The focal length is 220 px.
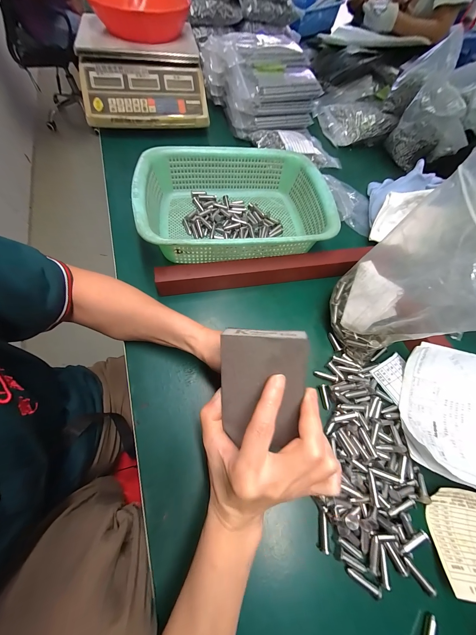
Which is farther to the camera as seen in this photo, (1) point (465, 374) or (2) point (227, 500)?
(1) point (465, 374)

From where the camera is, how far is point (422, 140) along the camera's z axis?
1.622 ft

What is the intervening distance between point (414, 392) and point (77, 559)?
375 mm

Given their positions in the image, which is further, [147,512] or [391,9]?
[391,9]

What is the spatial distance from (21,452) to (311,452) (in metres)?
0.239

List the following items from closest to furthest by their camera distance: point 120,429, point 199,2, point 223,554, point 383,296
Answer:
point 223,554, point 383,296, point 120,429, point 199,2

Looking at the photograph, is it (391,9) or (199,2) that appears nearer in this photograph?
(199,2)

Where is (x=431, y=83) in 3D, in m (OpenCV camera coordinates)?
(0.410, -0.496, 0.473)

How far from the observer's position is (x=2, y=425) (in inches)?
7.05

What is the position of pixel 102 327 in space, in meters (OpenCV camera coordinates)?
(-0.173, 0.013, 0.287)

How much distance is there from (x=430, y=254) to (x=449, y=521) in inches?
11.27

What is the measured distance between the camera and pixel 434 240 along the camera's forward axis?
0.211 meters

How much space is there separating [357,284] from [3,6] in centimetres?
197.4

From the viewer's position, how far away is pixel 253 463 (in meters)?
0.155

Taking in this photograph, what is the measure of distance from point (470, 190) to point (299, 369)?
20.9cm

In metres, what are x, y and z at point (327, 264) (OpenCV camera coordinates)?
(0.140, -0.082, 0.350)

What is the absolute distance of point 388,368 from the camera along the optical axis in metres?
0.300

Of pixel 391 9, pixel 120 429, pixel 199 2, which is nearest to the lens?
pixel 120 429

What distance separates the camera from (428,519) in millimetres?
243

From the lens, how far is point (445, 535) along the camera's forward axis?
237mm

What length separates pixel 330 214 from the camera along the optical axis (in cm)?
34.4

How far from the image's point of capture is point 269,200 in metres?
0.448

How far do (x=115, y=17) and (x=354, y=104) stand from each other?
54.7cm
